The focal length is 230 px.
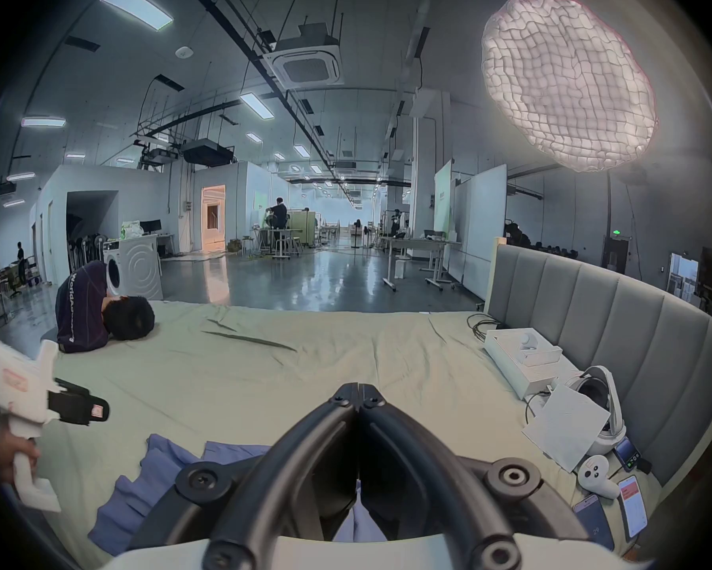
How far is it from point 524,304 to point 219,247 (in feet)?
26.336

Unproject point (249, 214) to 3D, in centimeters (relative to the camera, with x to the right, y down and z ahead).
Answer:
(-336.0, -223.1, 643.1)

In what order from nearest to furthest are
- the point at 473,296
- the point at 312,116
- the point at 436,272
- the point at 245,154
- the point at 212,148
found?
the point at 473,296 → the point at 436,272 → the point at 212,148 → the point at 312,116 → the point at 245,154

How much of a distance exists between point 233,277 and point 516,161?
27.080 feet

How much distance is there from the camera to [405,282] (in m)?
3.622

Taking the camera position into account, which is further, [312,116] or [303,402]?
[312,116]

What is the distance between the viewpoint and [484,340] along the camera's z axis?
75.1 cm

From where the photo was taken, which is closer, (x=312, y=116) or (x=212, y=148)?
(x=212, y=148)

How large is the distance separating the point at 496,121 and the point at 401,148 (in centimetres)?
332.0

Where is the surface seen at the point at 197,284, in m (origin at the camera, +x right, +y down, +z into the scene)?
(-2.689, -0.023, 3.232)

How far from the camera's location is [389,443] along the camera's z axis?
6.5cm

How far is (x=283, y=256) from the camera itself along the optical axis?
18.144ft

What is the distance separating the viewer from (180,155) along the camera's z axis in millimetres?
4963

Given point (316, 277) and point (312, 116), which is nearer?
point (316, 277)

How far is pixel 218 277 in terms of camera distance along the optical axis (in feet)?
11.938

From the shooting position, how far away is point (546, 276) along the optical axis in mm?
614

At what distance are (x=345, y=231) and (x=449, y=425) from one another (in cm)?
660.7

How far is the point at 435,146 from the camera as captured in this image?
5.127 m

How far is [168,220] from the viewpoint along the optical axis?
5429mm

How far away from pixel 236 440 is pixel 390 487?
41.7cm

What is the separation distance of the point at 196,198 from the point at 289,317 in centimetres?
787.0

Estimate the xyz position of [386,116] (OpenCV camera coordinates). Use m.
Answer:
(0.920, -5.182, 5.677)

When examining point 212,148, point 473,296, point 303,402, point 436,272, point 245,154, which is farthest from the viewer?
point 245,154
